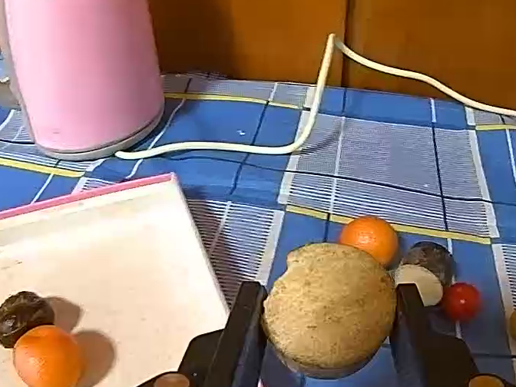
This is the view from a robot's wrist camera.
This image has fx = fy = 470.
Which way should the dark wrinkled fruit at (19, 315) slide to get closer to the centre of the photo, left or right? right
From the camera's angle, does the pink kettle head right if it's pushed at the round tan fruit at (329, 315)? yes
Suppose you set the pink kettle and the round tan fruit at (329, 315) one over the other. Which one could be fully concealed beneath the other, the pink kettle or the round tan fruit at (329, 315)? the round tan fruit
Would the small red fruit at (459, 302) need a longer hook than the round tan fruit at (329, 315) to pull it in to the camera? yes
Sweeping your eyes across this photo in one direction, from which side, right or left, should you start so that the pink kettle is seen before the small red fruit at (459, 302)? left
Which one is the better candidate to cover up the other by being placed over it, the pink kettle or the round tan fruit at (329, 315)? the pink kettle
